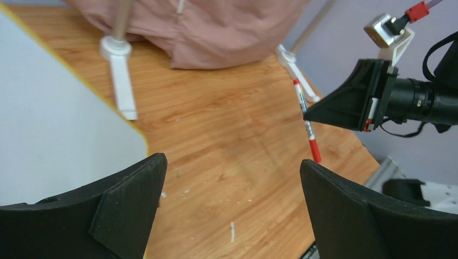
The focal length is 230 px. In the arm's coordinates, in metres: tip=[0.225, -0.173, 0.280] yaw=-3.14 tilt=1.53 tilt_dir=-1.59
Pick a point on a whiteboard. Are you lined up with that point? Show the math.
Whiteboard: pixel (71, 142)
Spot straight below the gripper: (160, 244)
Error right in the image ≈ -0.126 m
Error up in the image ≈ 0.052 m
Image right, in the arm's axes = (cos(yaw), sin(yaw)) = (cos(-3.14), sin(-3.14)) = (-1.000, -0.002)
Image up, in the arm's axes = (-sin(yaw), cos(yaw)) = (0.002, -1.000)
Move = error right × image right + error up × image up = -0.126 × (-1.000, -0.002) + 0.052 × (0.002, -1.000) = (0.126, -0.052) m
New position = tip + move = (0.225, -0.173) + (0.126, -0.052) = (0.351, -0.225) m
Distance to move = √(0.126² + (-0.052)²) = 0.136 m
Lined up (within 0.02 m)? 0.136 ≥ 0.02, so no
